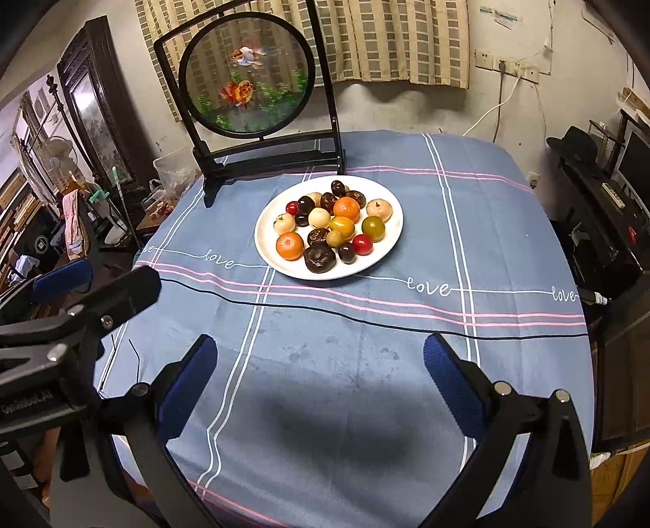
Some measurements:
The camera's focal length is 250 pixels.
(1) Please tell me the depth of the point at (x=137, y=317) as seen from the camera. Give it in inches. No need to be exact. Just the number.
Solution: 16
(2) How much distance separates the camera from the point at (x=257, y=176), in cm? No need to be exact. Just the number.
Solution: 61
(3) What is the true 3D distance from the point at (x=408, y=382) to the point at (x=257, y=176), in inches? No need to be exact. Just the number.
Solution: 23
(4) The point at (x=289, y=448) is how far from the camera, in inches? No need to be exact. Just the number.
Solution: 9
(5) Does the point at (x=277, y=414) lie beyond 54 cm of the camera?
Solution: no
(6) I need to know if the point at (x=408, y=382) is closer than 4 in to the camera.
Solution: no
